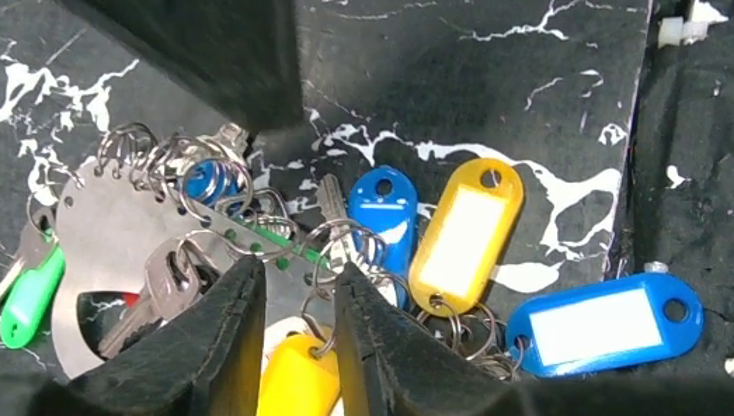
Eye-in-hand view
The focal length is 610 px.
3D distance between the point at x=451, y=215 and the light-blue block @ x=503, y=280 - no light-blue block in this image
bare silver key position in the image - x=157, y=290
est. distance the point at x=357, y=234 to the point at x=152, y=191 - 7.0 centimeters
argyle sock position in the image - not in frame
